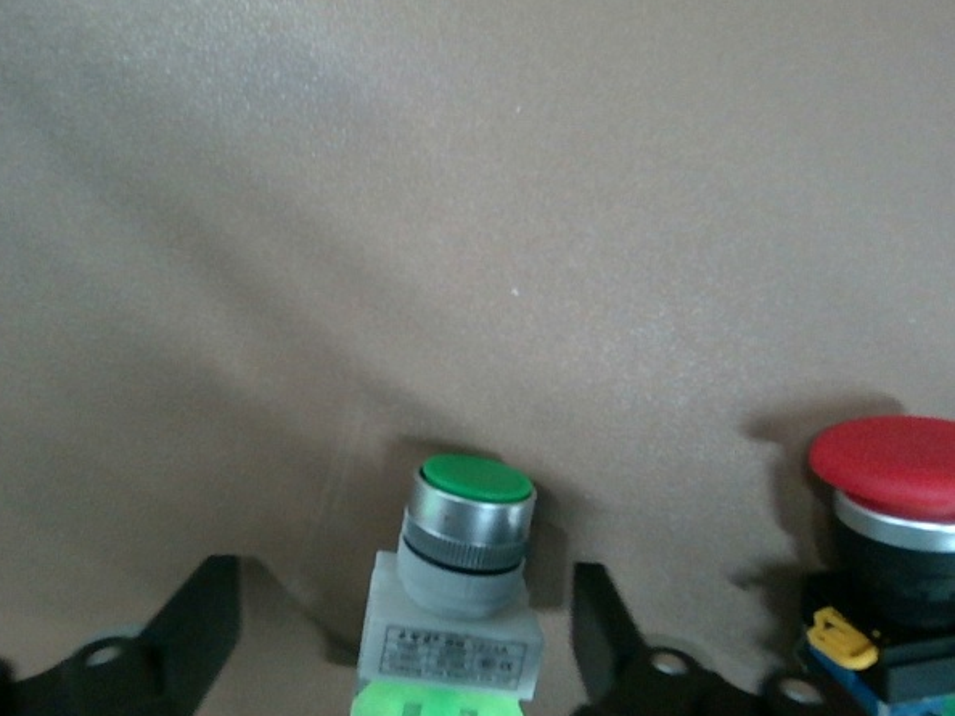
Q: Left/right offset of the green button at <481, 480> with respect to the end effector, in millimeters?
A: Right: 18 millimeters.
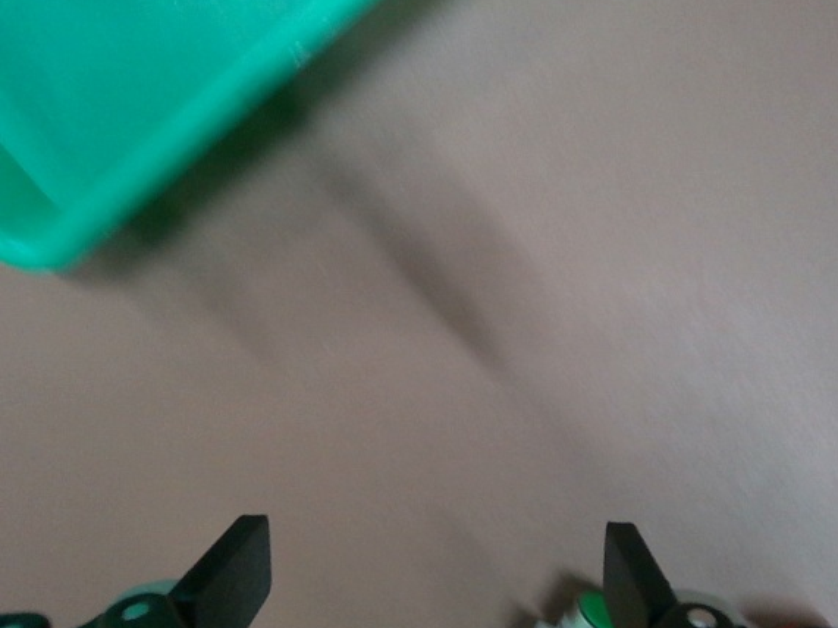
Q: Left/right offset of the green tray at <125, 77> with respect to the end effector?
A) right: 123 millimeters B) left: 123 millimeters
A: B)
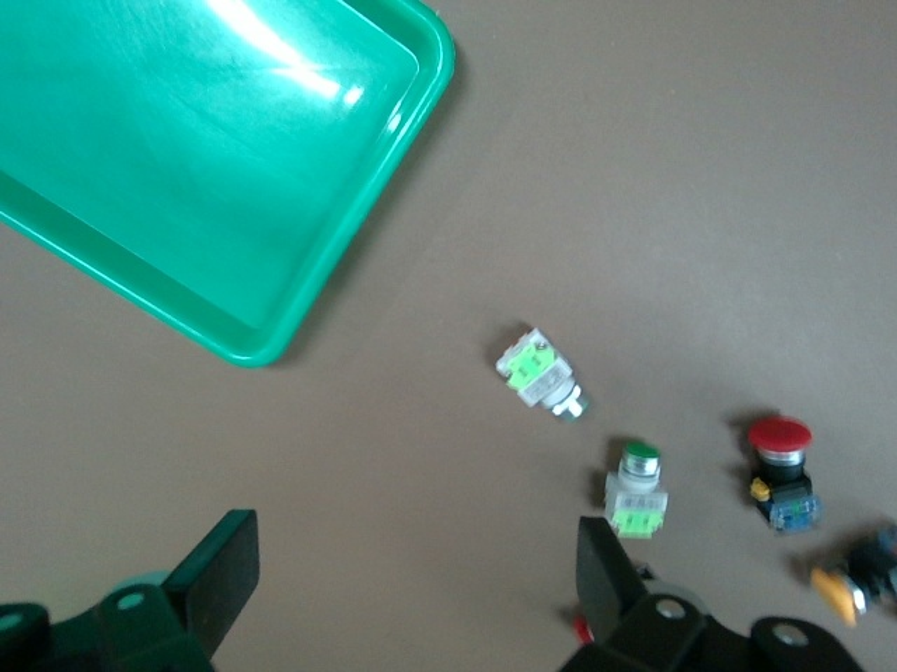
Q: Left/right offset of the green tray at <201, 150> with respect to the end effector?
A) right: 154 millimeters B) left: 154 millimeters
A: B)
